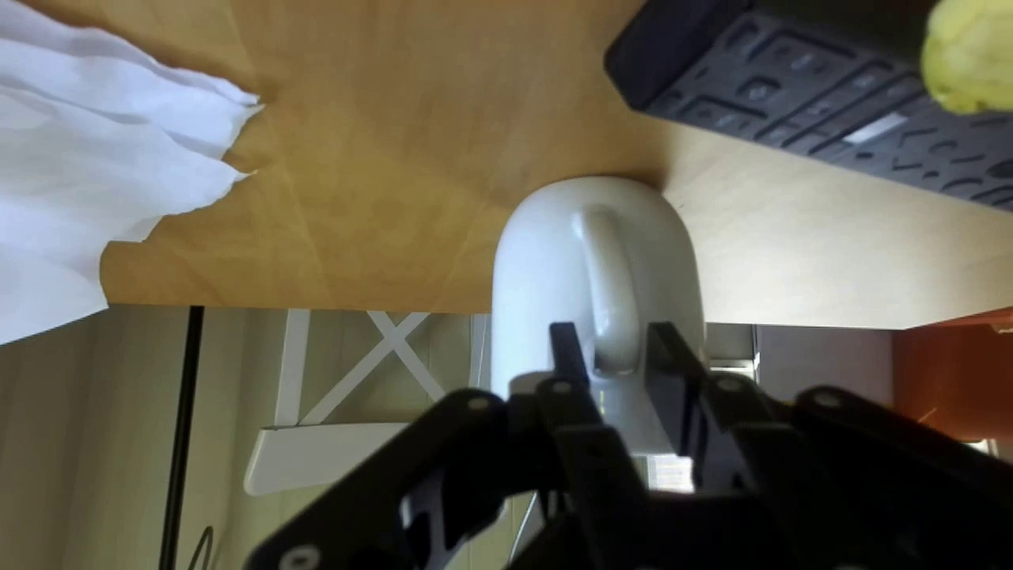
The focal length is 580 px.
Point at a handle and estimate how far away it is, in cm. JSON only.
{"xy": [610, 275], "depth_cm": 17.3}
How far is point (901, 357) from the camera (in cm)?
124.2
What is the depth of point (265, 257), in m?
0.305
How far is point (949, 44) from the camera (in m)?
0.104
